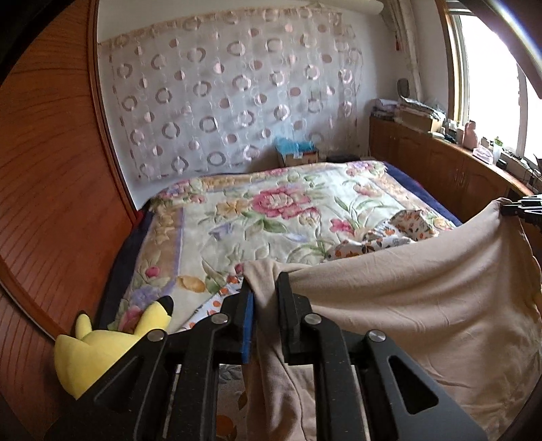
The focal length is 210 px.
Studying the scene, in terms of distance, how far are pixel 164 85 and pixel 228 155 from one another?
2.736ft

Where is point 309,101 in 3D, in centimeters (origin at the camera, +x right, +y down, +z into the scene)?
(37.2, -108.5, 153.5)

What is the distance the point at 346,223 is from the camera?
2.451 ft

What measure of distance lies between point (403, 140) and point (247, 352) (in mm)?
1943

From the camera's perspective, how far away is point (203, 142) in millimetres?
1569

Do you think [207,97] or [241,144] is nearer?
[207,97]

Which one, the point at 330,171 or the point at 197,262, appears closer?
the point at 197,262

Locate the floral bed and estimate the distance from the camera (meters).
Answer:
[271, 217], 0.813 meters

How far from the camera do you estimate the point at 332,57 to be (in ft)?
4.22

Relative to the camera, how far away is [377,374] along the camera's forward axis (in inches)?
1.79

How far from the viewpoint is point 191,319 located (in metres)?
0.44

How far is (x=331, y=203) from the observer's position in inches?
34.02

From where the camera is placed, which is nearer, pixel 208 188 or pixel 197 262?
pixel 197 262

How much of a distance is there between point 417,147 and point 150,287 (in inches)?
74.50

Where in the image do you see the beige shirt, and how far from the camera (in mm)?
(423,305), 143 mm

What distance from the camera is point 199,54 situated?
3.715ft

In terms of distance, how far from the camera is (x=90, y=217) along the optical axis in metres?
0.53

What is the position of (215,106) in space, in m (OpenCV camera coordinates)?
(-0.393, -0.965, 1.422)

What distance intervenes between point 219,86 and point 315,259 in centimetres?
148.4
